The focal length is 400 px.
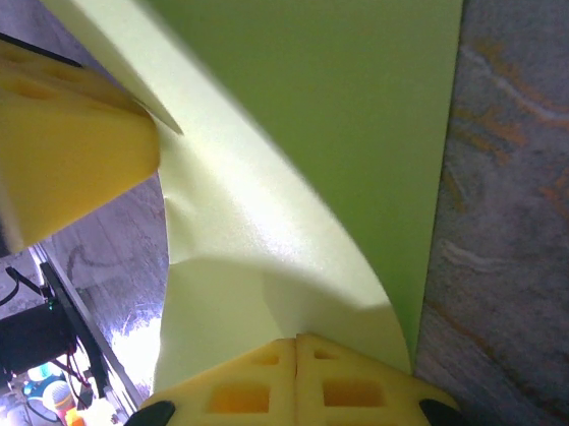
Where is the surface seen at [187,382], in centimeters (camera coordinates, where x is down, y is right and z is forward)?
(3.0, -1.7, 7.1)

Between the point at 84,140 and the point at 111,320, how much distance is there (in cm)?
22.5

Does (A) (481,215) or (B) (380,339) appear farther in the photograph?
(B) (380,339)

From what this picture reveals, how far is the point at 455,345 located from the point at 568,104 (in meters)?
0.038

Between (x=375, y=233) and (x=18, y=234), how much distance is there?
0.077m

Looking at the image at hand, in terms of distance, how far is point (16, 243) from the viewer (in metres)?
0.090

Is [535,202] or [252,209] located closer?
[535,202]

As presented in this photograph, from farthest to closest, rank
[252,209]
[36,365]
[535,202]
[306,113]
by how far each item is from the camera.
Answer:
[36,365] → [252,209] → [306,113] → [535,202]

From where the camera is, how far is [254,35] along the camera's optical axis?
69mm

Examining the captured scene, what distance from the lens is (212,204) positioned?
10.1 centimetres

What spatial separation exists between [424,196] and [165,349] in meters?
0.135

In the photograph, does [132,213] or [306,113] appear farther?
[132,213]

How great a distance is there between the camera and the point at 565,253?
0.046 m

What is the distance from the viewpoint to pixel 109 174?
98 mm

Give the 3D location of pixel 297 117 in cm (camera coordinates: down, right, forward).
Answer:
(-1.7, 0.2, 6.9)

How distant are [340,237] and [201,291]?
65 mm

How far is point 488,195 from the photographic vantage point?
0.167 feet

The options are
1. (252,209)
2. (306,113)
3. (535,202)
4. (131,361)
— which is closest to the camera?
(535,202)

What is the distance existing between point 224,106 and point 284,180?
0.070ft

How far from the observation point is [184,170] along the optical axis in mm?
105

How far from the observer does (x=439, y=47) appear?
49 mm

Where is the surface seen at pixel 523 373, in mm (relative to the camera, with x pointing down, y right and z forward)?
(22, 33, 54)

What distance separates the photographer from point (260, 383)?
72mm
